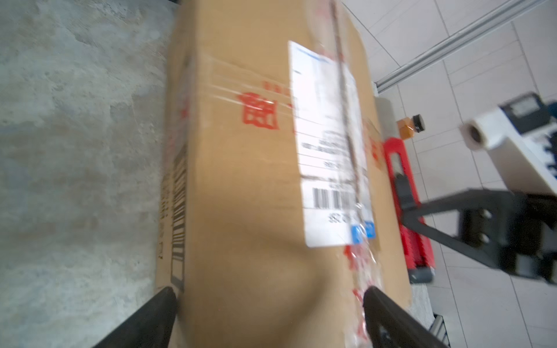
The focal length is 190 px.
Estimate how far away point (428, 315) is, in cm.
54.4
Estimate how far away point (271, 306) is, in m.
0.089
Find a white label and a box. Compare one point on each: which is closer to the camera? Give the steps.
White label: at (331, 221), depth ≈ 11.5 cm
Box: at (264, 290), depth ≈ 8.9 cm
Comparison: 8.9 < 11.5
Closer: box
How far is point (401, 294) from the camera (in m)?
0.174
